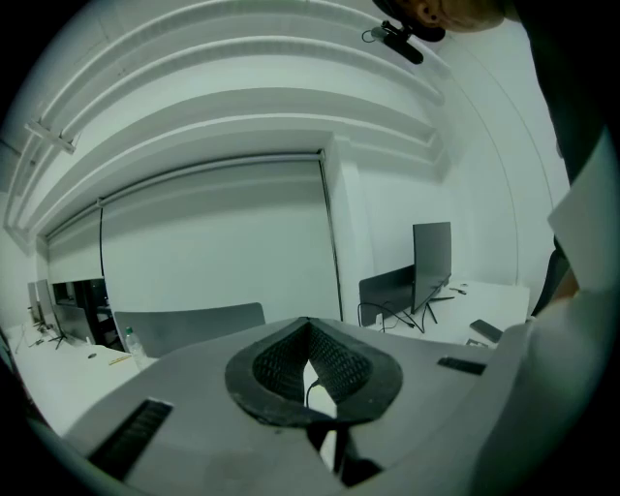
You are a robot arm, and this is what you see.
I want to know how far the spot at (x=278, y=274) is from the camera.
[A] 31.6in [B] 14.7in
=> [A] 31.6in
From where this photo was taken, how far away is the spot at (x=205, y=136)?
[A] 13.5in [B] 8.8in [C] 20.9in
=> [C] 20.9in
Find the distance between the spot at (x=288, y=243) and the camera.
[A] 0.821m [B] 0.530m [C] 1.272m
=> [A] 0.821m
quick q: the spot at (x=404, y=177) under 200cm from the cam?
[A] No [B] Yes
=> [B] Yes
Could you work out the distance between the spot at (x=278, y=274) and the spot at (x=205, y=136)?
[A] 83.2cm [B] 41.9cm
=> [A] 83.2cm
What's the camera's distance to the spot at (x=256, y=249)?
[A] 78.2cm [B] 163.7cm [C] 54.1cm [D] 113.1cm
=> [A] 78.2cm
